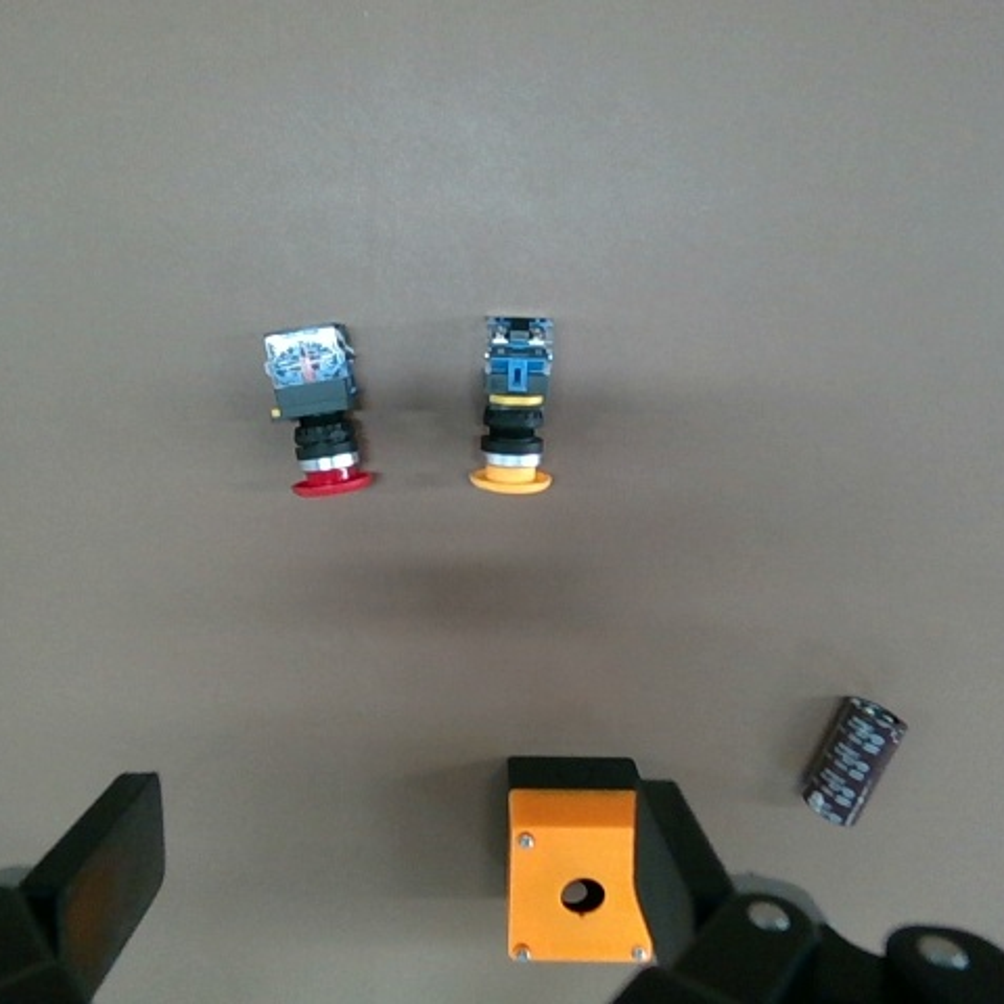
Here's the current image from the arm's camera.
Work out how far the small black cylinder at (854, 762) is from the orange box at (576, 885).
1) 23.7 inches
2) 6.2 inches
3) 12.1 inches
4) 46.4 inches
2
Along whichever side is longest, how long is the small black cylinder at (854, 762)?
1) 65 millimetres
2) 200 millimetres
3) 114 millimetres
1
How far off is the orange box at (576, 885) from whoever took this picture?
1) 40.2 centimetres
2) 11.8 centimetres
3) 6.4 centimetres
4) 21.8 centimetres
1
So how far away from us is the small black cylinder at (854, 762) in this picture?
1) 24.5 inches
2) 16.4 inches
2
